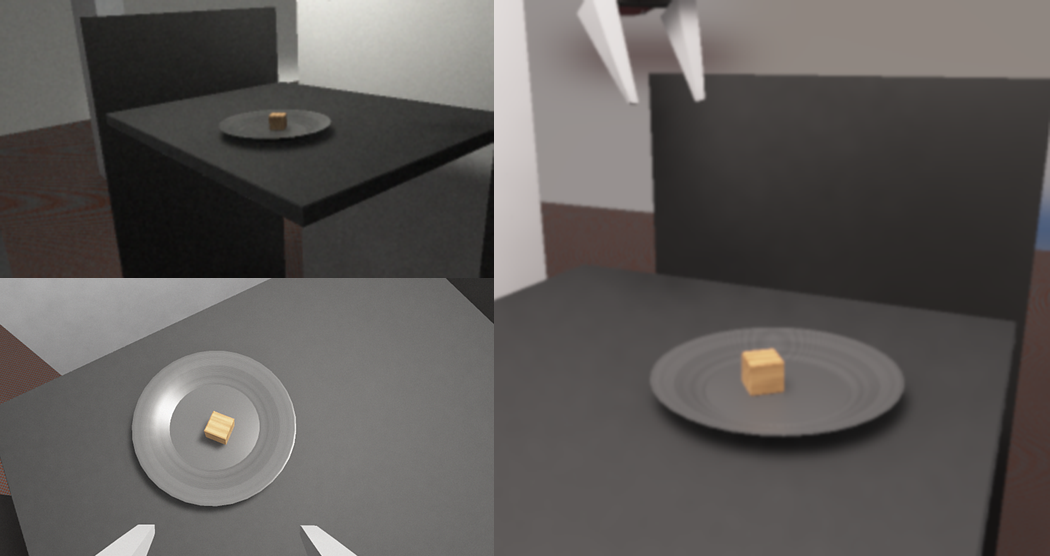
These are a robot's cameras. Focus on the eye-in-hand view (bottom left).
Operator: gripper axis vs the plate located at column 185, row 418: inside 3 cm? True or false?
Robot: False.
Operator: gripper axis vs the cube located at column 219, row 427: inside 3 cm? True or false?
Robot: True.
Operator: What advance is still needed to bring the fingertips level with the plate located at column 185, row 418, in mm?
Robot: 288 mm.
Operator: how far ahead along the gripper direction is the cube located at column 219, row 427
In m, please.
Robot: 0.248 m.
